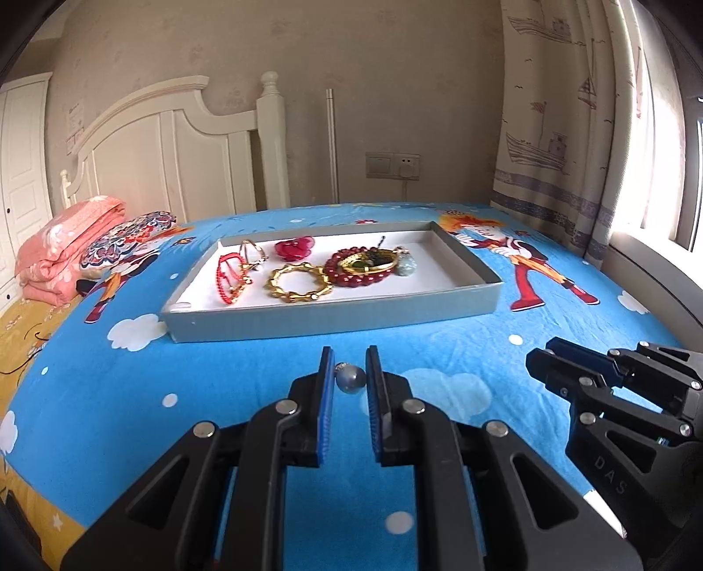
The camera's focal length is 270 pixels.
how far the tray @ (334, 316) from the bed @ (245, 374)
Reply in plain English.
They're about 7.7 centimetres apart.
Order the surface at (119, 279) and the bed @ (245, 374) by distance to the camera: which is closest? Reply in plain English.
The bed @ (245, 374) sits closer.
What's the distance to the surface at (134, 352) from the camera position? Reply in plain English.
That's 18.2 centimetres.
